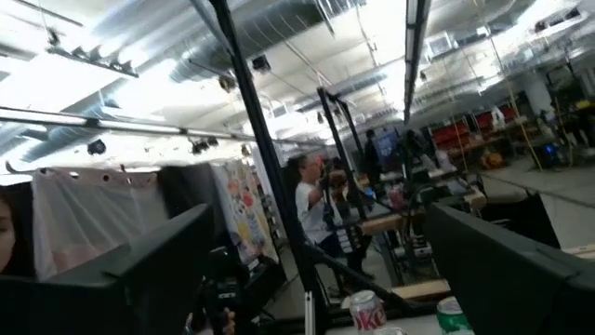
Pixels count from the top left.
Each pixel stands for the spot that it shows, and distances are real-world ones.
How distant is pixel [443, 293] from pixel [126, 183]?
Around 2.3 m
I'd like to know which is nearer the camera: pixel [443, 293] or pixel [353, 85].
Pixel [443, 293]
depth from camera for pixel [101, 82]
Around 2.4 m
